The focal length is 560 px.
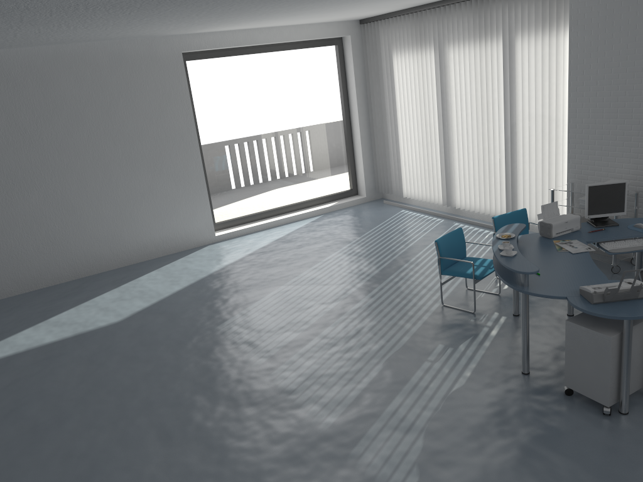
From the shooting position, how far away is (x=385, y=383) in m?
4.55

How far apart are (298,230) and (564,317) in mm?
4828

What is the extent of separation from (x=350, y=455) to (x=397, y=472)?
0.35m

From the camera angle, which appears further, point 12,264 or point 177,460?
point 12,264

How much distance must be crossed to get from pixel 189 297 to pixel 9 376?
6.97ft

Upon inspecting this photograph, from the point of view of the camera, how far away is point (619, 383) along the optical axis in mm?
3811

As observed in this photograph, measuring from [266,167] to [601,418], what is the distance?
6.95 m

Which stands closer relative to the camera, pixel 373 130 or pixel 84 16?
pixel 84 16

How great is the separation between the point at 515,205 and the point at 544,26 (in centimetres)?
234

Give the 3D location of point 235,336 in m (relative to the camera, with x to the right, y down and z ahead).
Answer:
(-0.88, 0.98, 5.69)

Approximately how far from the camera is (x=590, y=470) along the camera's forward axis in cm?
337

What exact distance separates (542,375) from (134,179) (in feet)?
20.5

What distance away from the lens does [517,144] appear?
290 inches

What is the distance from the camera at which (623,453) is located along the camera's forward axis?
348 centimetres

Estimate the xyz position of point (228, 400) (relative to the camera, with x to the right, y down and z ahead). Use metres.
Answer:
(-0.77, 1.31, 4.57)

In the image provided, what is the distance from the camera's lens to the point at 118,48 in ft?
25.5

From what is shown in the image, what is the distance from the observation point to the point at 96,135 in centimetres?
786

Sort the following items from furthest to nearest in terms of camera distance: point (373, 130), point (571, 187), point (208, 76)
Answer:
point (373, 130) > point (208, 76) > point (571, 187)

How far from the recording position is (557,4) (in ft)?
20.9

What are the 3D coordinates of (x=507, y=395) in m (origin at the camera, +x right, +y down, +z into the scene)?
(1.40, 1.16, 4.20)

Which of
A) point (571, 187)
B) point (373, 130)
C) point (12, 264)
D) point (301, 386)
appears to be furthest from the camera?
point (373, 130)

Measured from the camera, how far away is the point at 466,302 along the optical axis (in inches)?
228

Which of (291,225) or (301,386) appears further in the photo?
(291,225)
